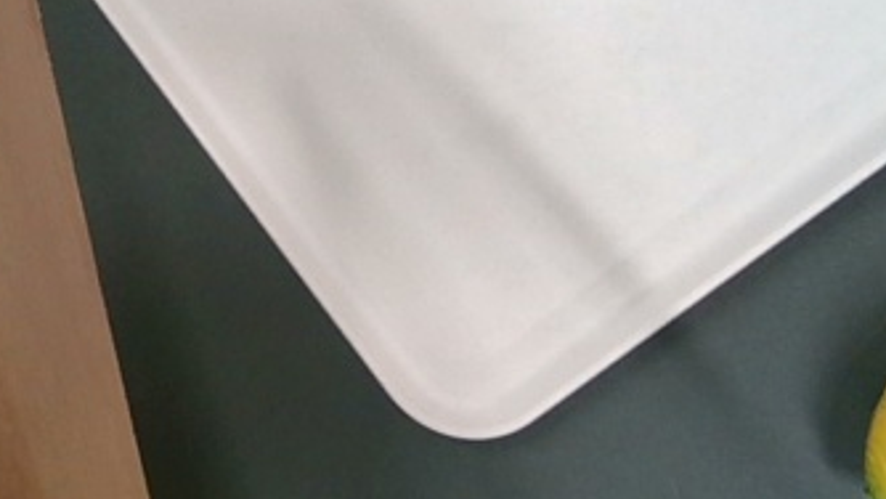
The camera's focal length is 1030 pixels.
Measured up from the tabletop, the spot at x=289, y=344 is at 0.0 cm.
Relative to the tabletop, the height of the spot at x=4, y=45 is 17.1 cm.
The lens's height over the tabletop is 34.1 cm.
